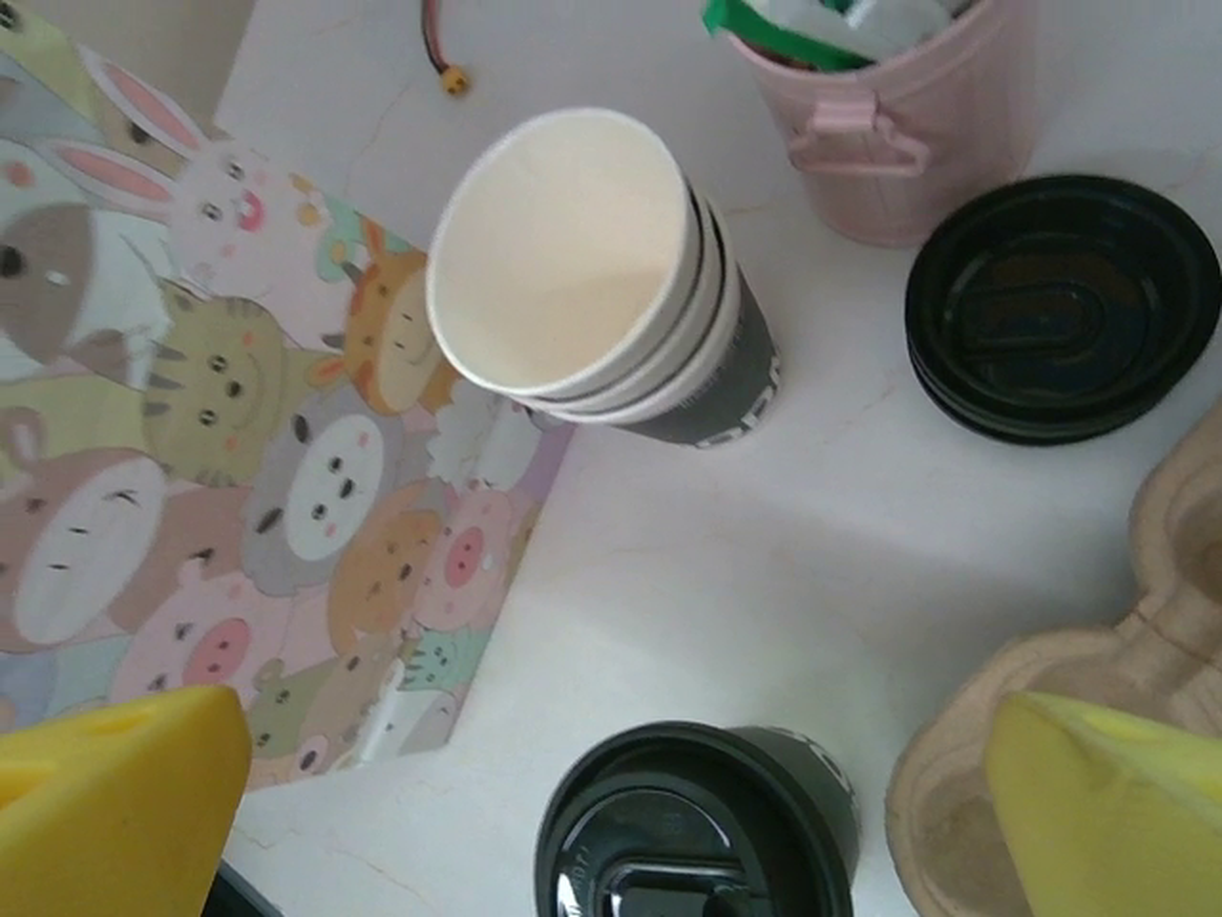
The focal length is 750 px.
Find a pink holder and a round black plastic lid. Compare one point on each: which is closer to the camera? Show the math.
Pink holder: at (902, 138), depth ≈ 23.1 cm
Round black plastic lid: at (1066, 295), depth ≈ 25.8 cm
Compare the depths: 23.1 < 25.8
Answer: pink holder
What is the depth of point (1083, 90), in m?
0.290
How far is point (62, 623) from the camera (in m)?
0.185
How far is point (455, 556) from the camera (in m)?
0.326
